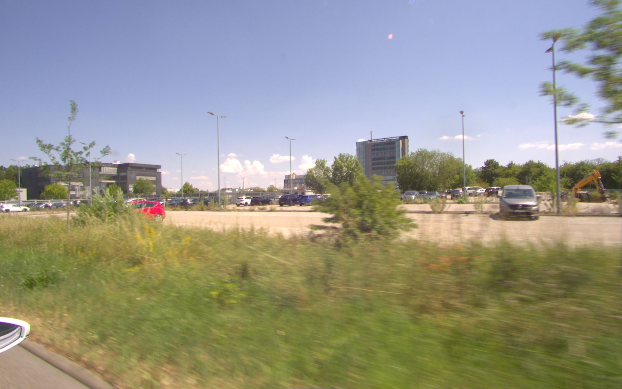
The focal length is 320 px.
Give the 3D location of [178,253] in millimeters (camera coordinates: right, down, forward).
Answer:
(-2594, 1005, 6210)

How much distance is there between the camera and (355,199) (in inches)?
309

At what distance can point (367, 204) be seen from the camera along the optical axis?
27.4 feet

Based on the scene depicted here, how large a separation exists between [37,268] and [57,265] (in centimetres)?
31

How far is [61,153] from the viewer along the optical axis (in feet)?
37.8

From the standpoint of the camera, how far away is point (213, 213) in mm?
29449

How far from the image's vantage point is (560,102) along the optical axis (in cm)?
461

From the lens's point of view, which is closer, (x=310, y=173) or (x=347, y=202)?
(x=347, y=202)

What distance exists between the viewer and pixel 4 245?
31.4 feet

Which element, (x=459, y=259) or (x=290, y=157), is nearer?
(x=459, y=259)

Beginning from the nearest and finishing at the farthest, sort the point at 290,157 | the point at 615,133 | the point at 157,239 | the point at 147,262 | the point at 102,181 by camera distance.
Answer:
the point at 615,133 → the point at 147,262 → the point at 157,239 → the point at 102,181 → the point at 290,157

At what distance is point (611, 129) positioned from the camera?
3704mm

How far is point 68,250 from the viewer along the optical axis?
8099 mm

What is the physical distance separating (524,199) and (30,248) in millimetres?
21108

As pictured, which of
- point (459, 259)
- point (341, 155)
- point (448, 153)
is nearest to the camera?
point (459, 259)

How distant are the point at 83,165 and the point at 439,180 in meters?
52.9

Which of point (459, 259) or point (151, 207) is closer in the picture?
point (459, 259)

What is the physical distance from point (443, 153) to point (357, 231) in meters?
52.7

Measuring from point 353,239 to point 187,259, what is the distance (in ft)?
12.1

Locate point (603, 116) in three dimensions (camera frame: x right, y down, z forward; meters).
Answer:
(3.76, -1.04, 4.10)

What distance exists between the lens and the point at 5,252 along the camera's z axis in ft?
29.0

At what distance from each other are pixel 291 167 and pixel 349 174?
15029 millimetres

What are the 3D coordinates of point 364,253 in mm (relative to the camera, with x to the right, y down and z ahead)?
(1001, 960, 5990)
